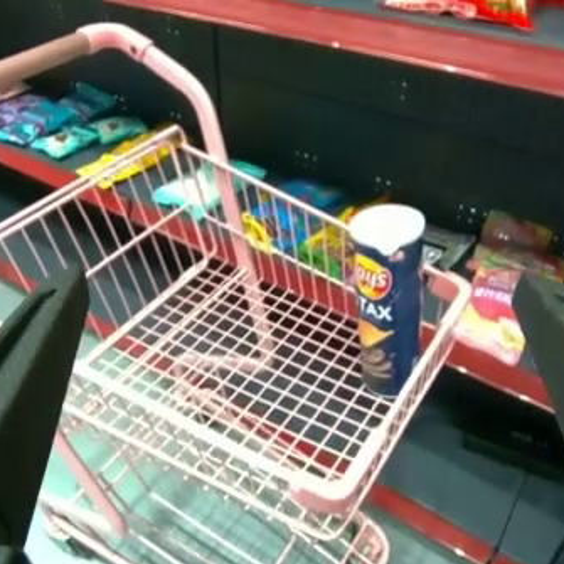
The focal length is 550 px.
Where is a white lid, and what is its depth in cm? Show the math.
Position in the image: (388, 226)
Edges: (349, 229), (423, 229)
Size in pixels = 423 − 349 = 74 px
True size ≈ 6.7 cm
Distance = focal length × true size / size in pixels = 550 × 6.7 / 74 = 49.8 cm
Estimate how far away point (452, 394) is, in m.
1.194
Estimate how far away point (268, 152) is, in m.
1.180
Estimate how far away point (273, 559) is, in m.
1.066
